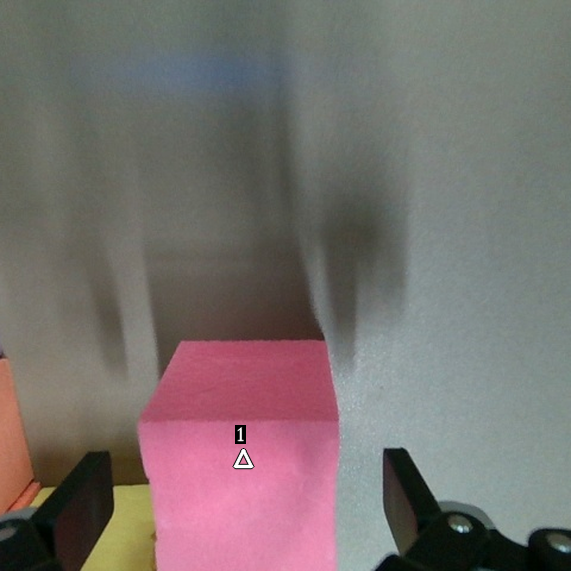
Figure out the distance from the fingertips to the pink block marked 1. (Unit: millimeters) 36 millimetres
